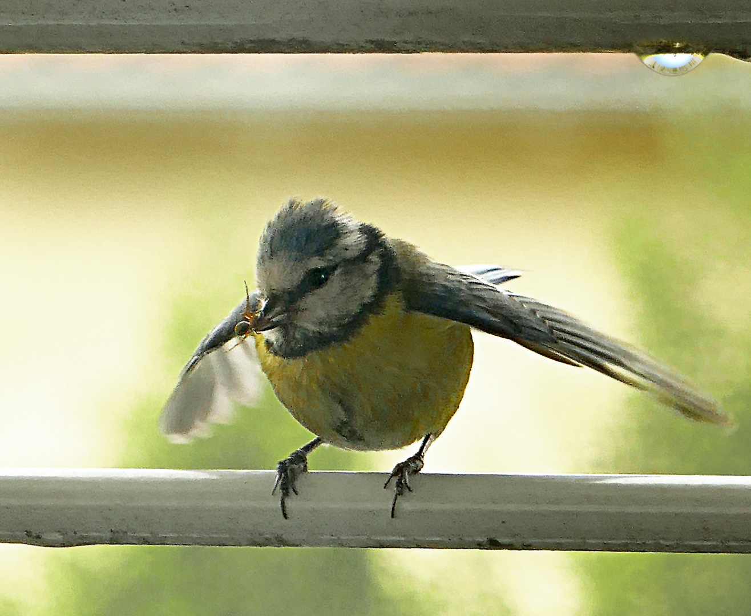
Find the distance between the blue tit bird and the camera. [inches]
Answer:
11.9
